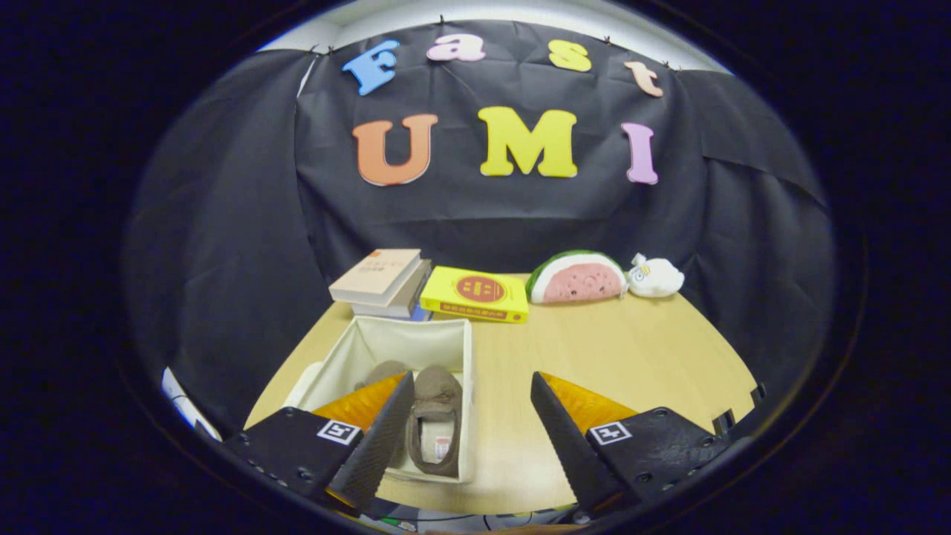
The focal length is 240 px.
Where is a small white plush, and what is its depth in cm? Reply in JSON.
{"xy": [655, 279], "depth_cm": 60.0}
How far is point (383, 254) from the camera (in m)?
0.736
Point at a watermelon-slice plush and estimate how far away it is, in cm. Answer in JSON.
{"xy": [579, 276], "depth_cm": 61.4}
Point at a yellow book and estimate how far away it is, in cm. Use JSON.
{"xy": [463, 292], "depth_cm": 60.2}
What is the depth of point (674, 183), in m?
0.735
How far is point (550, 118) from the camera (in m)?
0.691
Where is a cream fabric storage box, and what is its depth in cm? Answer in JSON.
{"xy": [424, 344], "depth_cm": 34.5}
